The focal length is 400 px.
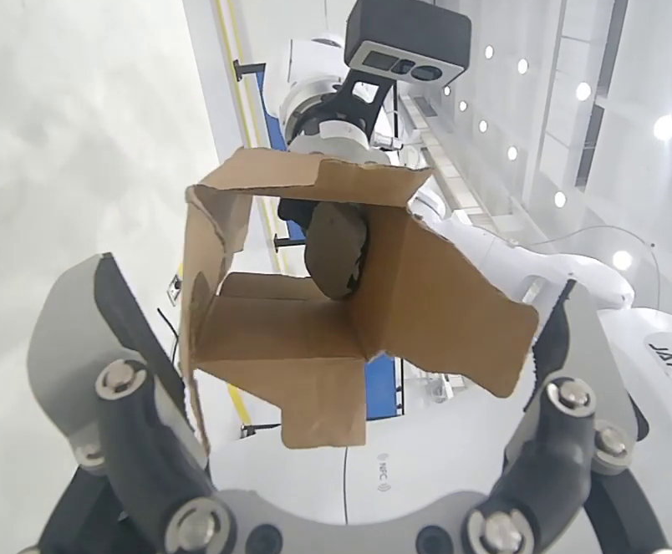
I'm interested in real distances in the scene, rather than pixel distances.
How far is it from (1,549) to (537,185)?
255.97 inches

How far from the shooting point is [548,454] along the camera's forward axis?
0.216ft

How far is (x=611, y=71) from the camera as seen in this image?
4223 mm

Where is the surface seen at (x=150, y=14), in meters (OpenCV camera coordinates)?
(-0.220, -0.311, 0.461)

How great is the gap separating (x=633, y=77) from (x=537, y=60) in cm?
159.8

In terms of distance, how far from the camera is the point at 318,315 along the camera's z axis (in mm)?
212

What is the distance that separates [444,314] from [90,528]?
0.124 metres

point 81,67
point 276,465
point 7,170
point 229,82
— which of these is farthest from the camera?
point 229,82

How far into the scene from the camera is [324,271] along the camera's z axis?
232 millimetres

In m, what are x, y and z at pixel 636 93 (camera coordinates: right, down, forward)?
(3.232, -1.977, 3.970)

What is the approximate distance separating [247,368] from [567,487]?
13.1 cm

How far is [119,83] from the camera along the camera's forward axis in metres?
0.394

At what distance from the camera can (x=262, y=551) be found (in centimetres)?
5.9

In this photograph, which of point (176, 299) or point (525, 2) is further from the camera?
point (525, 2)

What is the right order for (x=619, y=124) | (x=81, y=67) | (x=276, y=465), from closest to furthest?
(x=81, y=67) → (x=276, y=465) → (x=619, y=124)

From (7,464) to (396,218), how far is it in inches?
11.09

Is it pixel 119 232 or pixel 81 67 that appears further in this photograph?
pixel 119 232

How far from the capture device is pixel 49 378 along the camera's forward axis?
7.7cm

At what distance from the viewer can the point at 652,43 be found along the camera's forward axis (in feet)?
12.069

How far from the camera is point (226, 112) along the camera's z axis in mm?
2750

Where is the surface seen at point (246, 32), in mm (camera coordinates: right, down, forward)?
(-618, -1676, 2674)

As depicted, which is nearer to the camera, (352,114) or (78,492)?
(78,492)

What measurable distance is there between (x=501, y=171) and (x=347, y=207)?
7.092 metres
